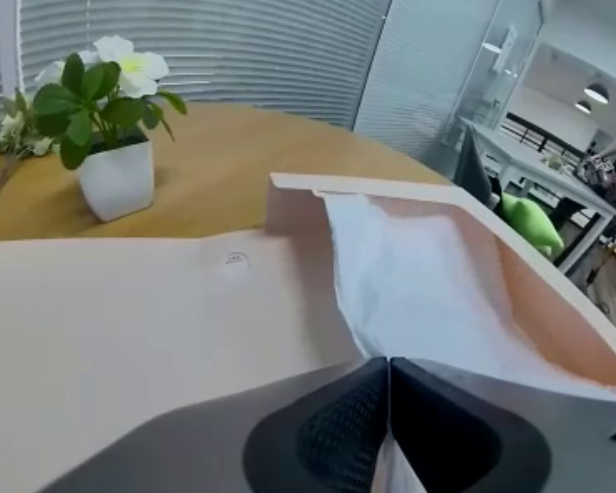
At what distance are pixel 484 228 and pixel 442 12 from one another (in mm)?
1474

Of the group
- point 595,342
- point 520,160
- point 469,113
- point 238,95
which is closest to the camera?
point 595,342

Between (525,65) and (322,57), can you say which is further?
(525,65)

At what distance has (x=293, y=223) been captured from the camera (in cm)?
21.1

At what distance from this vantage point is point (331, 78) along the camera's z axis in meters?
0.874

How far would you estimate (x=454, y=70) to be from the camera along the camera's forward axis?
49.22 inches

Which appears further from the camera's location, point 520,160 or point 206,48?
point 520,160

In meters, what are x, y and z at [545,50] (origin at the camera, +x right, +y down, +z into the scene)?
(3.279, -3.036, 1.988)

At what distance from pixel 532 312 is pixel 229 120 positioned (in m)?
0.578

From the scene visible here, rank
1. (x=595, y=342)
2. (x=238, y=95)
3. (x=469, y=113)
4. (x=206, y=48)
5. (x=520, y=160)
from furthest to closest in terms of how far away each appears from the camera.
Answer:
(x=469, y=113)
(x=520, y=160)
(x=238, y=95)
(x=206, y=48)
(x=595, y=342)

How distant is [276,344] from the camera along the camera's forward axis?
147 mm

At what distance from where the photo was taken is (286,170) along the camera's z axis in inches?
13.49

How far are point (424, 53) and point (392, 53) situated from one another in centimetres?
27.7

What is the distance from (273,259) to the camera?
19.8cm

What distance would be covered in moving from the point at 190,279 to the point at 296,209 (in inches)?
3.65

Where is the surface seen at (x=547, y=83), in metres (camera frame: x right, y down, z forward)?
(4.070, -3.052, 2.625)

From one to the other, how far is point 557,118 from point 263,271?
5.843 m

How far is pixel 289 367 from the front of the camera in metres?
0.142

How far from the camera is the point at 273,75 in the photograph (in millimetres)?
747

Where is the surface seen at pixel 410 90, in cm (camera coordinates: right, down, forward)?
(53.1, -89.1, 117.7)

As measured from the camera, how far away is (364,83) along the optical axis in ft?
3.233

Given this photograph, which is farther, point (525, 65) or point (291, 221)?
point (525, 65)

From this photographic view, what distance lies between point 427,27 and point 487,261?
4.596 feet
